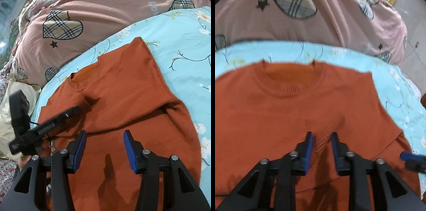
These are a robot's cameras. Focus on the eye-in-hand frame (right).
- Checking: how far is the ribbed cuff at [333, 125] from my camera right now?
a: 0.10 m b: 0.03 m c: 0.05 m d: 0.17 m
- d
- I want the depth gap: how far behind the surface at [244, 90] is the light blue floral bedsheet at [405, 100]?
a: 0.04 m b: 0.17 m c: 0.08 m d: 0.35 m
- b
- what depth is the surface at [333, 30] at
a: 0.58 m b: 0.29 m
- b
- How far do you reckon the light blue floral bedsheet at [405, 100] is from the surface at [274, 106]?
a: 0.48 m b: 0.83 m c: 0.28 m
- a
